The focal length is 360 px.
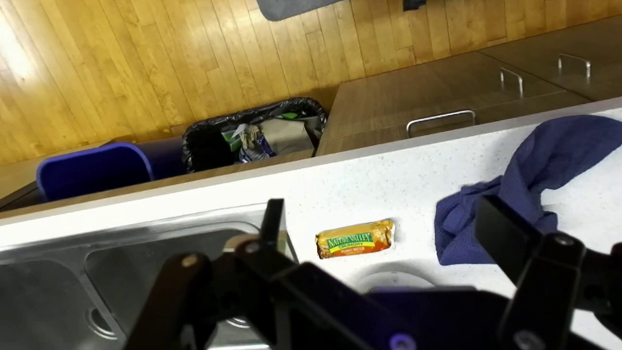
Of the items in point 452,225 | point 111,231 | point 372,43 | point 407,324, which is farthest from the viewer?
point 372,43

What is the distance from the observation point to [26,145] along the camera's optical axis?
1.628 metres

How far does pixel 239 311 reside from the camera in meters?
0.117

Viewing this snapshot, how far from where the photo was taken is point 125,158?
100.5 cm

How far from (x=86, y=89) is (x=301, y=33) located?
3.044 ft

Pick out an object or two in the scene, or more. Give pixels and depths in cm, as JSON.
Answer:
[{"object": "bowl", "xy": [393, 280], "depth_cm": 53.4}]

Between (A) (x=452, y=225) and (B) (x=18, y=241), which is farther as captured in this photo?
(B) (x=18, y=241)

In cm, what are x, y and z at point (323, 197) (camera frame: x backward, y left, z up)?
(-51.9, -1.5, -3.1)

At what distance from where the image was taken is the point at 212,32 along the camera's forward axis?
4.381ft

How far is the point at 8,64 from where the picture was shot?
4.861 ft

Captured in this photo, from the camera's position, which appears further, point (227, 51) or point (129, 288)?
point (227, 51)

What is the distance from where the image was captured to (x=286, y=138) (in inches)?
35.01

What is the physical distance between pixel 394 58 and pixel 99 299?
1156 mm

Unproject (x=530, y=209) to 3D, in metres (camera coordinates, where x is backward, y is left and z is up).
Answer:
(-0.446, -0.271, -0.042)

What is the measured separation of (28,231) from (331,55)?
1053 millimetres

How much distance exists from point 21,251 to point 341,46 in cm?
110.5

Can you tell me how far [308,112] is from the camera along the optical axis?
0.900 metres

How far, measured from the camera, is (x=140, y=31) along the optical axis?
1.358 metres
